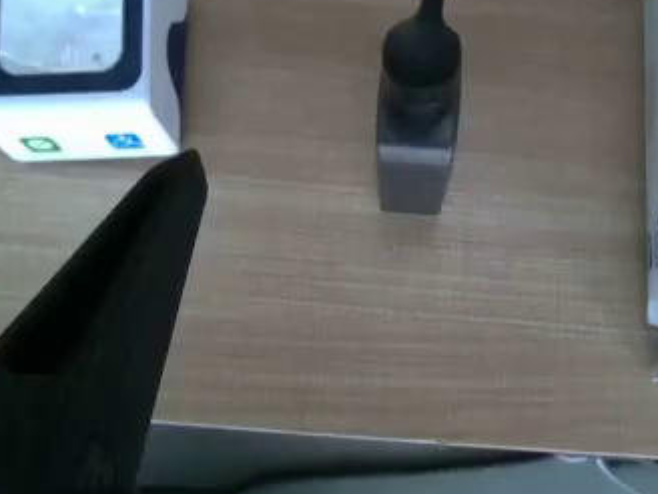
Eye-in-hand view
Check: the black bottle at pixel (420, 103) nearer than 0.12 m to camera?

no

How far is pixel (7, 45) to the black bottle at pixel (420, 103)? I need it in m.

about 0.223 m

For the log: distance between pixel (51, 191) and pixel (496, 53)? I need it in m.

about 0.276 m

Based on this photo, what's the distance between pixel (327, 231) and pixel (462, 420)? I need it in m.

about 0.127 m

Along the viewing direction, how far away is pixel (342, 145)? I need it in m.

about 0.385 m

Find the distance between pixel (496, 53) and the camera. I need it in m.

about 0.389 m

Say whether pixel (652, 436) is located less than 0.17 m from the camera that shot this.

no

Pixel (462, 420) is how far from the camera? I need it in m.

about 0.351 m

